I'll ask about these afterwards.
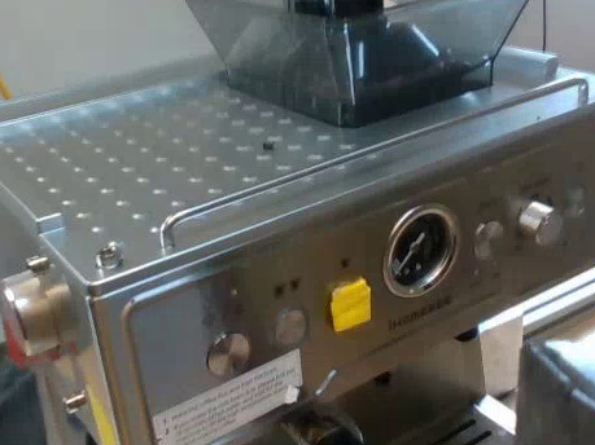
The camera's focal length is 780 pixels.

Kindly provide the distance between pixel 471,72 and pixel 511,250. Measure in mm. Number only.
102
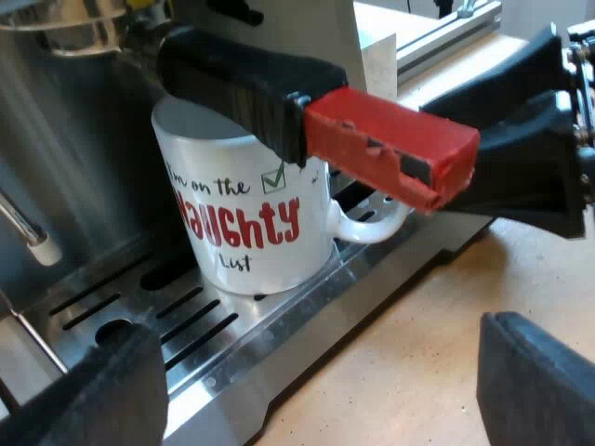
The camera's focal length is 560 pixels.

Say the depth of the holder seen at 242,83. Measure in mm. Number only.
174
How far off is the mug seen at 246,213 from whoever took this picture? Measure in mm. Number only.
269
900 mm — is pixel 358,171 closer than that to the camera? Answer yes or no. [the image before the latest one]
yes
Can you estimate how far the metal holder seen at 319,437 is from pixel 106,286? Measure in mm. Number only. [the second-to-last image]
150
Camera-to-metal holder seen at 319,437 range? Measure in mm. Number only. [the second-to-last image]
377
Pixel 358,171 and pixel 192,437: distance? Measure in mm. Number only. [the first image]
134
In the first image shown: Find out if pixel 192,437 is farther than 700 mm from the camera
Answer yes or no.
no
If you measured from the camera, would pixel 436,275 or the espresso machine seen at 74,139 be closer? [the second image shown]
espresso machine seen at 74,139
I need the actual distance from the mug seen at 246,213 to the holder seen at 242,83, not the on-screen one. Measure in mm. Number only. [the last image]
102
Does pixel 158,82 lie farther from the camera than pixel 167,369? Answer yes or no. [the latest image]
no
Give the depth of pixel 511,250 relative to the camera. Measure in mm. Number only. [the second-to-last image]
403
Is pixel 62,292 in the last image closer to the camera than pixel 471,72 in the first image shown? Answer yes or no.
yes
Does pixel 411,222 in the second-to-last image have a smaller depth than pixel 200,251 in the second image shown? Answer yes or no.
no
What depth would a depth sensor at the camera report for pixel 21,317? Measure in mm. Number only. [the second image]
312
